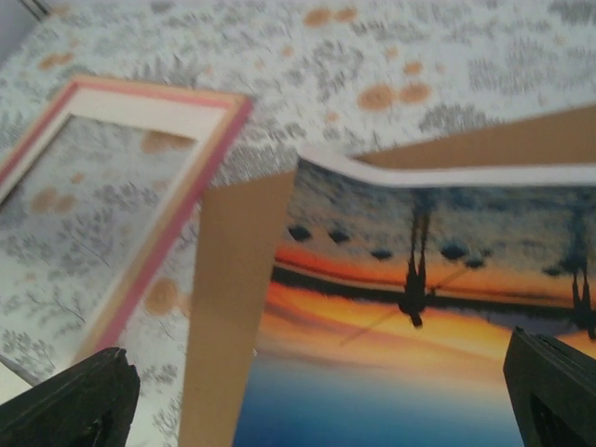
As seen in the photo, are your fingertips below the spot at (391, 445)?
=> No
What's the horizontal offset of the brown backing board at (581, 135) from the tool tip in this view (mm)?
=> Right 223 mm
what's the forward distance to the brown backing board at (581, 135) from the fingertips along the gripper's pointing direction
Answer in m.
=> 0.28 m
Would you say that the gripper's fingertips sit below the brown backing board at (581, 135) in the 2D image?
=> Yes
